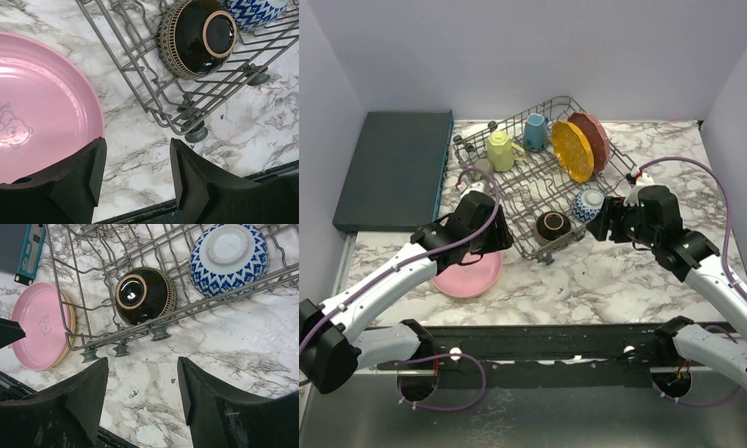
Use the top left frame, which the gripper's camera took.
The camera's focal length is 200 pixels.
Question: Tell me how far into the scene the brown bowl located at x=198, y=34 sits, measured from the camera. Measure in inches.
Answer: Approx. 9.2 inches

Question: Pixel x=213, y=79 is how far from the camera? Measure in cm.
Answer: Approx. 33.9 centimeters

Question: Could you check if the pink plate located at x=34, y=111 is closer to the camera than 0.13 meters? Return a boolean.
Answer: False

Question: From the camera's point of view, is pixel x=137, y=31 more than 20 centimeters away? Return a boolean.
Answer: True

